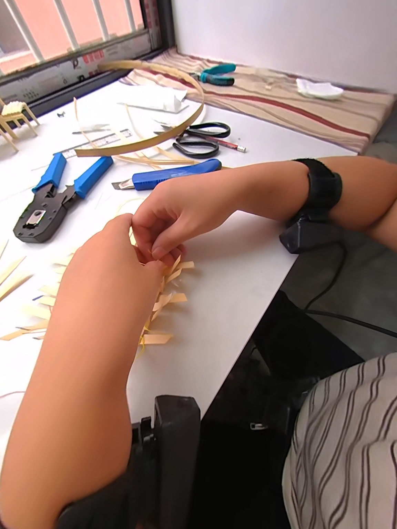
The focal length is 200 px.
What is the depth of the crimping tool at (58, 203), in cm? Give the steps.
Edge pixels: (100, 157), (31, 243)
Real span across the view: about 17.4 cm
Span in the image = sqrt((100 - 31)^2 + (243 - 157)^2) = 110 px
Depth = focal length * real span / span in the image = 200 * 17.4 / 110 = 31.6 cm
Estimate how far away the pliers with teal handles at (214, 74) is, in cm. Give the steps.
Edge pixels: (192, 73), (231, 73)
Real span across the view: about 10.1 cm
Span in the image = 231 - 192 = 39 px
Depth = focal length * real span / span in the image = 200 * 10.1 / 39 = 51.8 cm
